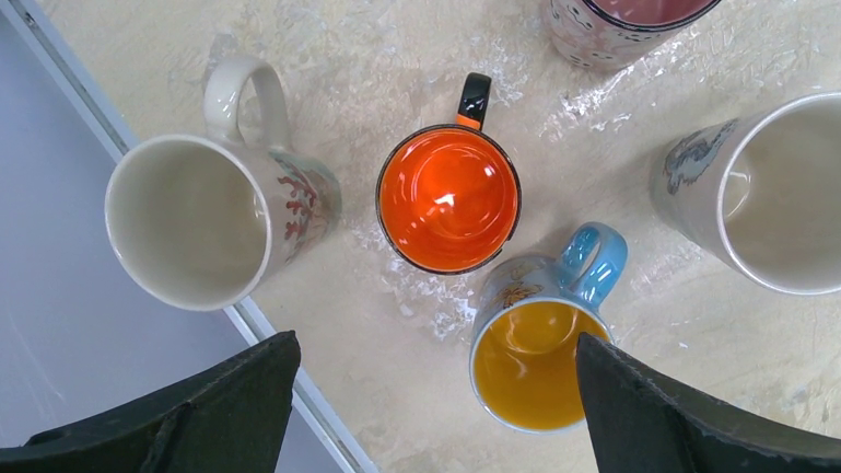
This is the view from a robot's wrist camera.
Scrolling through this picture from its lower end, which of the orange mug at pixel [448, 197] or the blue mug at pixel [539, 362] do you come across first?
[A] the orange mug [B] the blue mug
B
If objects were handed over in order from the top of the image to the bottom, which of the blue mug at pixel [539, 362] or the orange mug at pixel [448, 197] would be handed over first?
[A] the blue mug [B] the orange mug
B
